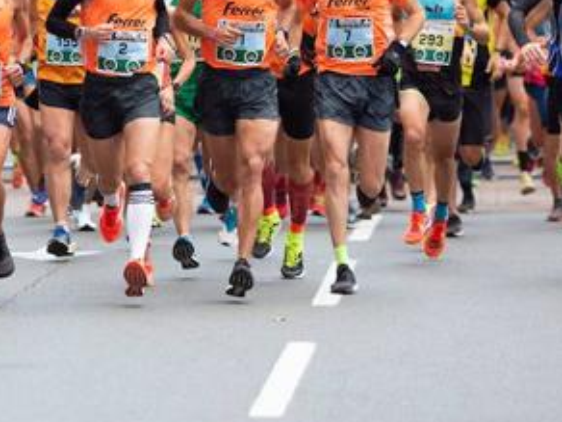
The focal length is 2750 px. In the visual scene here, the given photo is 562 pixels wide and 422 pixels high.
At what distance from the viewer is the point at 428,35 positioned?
54.2 feet

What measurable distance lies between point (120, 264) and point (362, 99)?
2.05 meters

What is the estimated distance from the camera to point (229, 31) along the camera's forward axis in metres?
13.5

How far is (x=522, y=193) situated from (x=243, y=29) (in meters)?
8.79

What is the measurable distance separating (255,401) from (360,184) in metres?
5.12

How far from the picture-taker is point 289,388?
10154 mm

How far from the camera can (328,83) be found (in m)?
14.0

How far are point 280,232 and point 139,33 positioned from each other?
4523mm

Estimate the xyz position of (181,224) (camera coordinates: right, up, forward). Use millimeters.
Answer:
(-544, -74, 15077)

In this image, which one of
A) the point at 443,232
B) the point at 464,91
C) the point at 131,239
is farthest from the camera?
the point at 464,91

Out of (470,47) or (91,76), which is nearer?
(91,76)

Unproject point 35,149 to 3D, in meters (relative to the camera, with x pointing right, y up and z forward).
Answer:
(-1.67, 0.42, 18.66)

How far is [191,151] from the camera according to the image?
638 inches

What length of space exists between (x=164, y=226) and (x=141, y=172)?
16.7ft

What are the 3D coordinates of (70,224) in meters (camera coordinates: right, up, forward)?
(-1.32, -0.08, 17.13)

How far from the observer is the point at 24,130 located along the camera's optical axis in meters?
18.4

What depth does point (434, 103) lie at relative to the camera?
16.6m

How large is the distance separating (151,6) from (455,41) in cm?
365

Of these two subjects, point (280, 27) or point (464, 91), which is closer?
point (280, 27)

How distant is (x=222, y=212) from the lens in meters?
15.6

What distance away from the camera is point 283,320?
12398 mm

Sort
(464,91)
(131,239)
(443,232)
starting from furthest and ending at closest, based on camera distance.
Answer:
1. (464,91)
2. (443,232)
3. (131,239)

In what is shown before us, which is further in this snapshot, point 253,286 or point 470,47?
point 470,47
